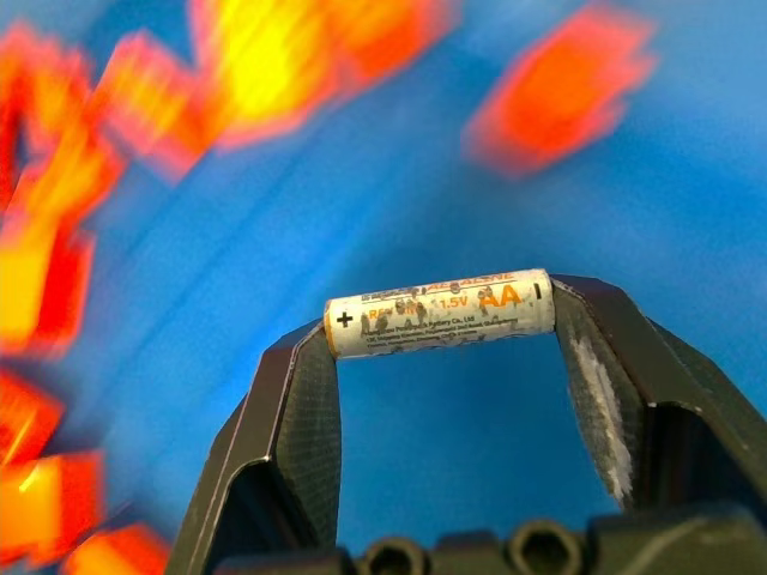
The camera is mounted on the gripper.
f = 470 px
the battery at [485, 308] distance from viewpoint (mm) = 95
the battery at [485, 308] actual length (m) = 0.05
